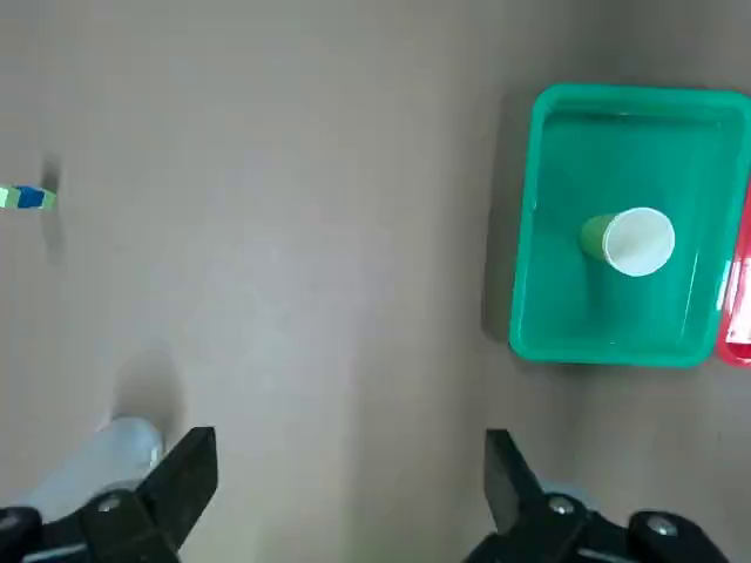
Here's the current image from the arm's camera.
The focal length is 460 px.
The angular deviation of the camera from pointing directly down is 10 degrees.
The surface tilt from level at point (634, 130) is 2 degrees.
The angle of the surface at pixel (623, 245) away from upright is 80 degrees.
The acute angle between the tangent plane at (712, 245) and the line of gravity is 19 degrees.
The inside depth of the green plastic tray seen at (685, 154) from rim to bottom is 3.4 cm.
